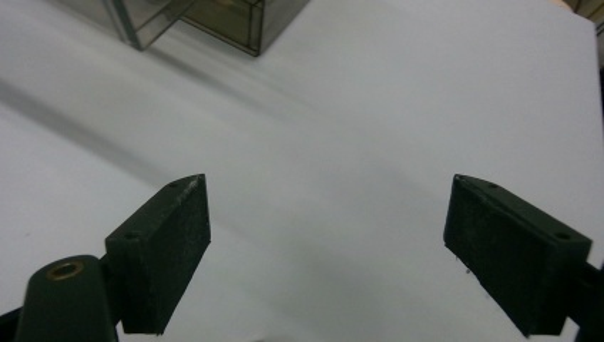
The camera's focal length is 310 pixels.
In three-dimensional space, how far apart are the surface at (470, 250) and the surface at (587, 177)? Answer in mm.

~190 millimeters

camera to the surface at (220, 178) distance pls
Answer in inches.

6.1 inches.

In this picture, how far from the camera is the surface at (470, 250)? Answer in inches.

It's about 3.4 inches away.

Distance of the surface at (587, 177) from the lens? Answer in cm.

Roughly 20.8 centimeters.

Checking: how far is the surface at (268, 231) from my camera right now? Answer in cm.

I'd estimate 14.8 centimeters.

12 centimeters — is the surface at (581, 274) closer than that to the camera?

Yes

